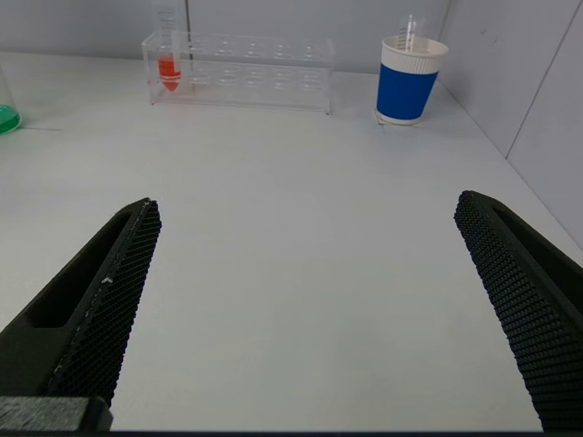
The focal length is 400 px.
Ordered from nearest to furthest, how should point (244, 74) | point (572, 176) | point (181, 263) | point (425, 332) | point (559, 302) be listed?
point (559, 302), point (425, 332), point (181, 263), point (572, 176), point (244, 74)

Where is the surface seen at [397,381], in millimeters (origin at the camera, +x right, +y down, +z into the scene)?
(61, 95, 230)

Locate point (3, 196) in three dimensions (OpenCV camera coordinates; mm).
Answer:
(-254, -19, 337)

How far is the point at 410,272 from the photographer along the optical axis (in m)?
0.302

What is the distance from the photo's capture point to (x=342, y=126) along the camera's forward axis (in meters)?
0.495

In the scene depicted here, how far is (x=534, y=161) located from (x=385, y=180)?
0.506 feet

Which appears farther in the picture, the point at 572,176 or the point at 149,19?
the point at 149,19

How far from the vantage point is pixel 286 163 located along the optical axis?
16.30 inches

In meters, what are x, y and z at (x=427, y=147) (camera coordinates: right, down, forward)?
(0.159, -0.082, 0.467)

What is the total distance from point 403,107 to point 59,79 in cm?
48.2

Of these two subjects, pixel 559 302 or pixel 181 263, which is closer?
pixel 559 302

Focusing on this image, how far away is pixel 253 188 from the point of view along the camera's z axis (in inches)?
14.77

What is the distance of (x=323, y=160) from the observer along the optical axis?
1.391ft

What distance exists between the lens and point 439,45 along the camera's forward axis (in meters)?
0.478

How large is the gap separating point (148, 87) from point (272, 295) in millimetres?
361

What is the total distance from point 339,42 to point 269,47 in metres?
0.113

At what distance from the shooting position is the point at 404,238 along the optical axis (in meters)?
0.333

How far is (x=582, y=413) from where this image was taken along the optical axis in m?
0.073

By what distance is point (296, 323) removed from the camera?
0.257 meters

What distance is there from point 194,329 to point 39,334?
181 mm

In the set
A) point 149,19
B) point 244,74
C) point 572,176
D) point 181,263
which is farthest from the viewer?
point 149,19

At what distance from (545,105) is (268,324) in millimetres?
353

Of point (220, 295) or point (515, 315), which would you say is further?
point (220, 295)
